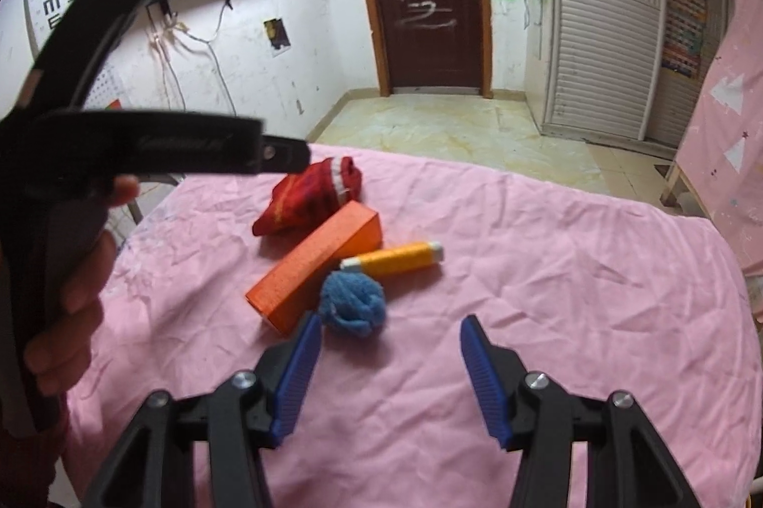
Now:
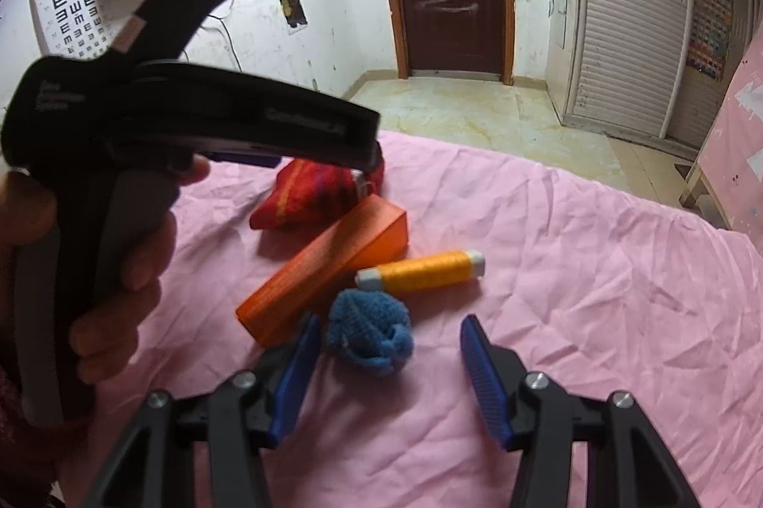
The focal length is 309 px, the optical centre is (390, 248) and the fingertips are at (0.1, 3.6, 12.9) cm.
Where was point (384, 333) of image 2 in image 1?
[362, 301]
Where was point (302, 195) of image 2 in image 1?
[294, 204]
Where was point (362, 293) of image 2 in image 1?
[345, 274]
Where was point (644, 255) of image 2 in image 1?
[590, 239]
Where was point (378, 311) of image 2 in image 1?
[358, 286]
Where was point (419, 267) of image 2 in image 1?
[389, 254]
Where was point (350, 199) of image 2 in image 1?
[333, 205]
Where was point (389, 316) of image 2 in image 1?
[366, 289]
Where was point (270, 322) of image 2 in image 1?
[274, 300]
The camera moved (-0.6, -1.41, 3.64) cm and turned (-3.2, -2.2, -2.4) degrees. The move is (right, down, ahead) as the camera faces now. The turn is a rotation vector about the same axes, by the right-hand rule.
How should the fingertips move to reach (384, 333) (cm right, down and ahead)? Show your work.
In image 1: (362, 301)
Lens distortion: small
With the camera's turn undone = (362, 301) rotated by (3.2, 2.2, 2.4) degrees = (372, 282)
Parallax in y = 282 − 333 = -51 px
Pixels from centre = 282 − 248 = 34 px
Depth = (focal length × move down − pixels from centre × move ahead) ÷ parallax = (309 × (-1.41) − 34 × 3.64) ÷ (-51) = (-435.69 − 123.76) ÷ (-51) = -559.45 ÷ (-51) = 11.0 cm
Right of the camera = (x − centre x) × depth ÷ focal length = (384 − 390) × 11.0 ÷ 309 = -0.2 cm
Down from the camera = (y − centre y) × depth ÷ focal length = (333 − 248) × 11.0 ÷ 309 = 3.0 cm
From the fingertips = (right, down, depth) − fingertips = (-0.2, 3.0, 11.0) − (0.1, 3.6, 12.9) = (-0.3, -0.6, -1.9) cm
Is that point where the fingertips would close? yes
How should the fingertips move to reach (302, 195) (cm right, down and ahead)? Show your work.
In image 1: (294, 204)
Lens distortion: small
With the camera's turn undone = (294, 204) rotated by (3.2, 2.2, 2.4) degrees = (308, 183)
Parallax in y = 183 − 195 = -12 px
Pixels from centre = 183 − 248 = -65 px
Depth = (focal length × move down − pixels from centre × move ahead) ÷ parallax = (309 × (-1.41) − (-65) × 3.64) ÷ (-12) = (-435.69 − (-236.6)) ÷ (-12) = -199.09 ÷ (-12) = 16.6 cm
Right of the camera ≈ -4.9 cm
Down from the camera ≈ -3.0 cm
From the fingertips = (right, down, depth) − fingertips = (-4.9, -3.0, 16.6) − (0.1, 3.6, 12.9) = (-5.0, -6.6, 3.7) cm
Is that point where the fingertips would close? no
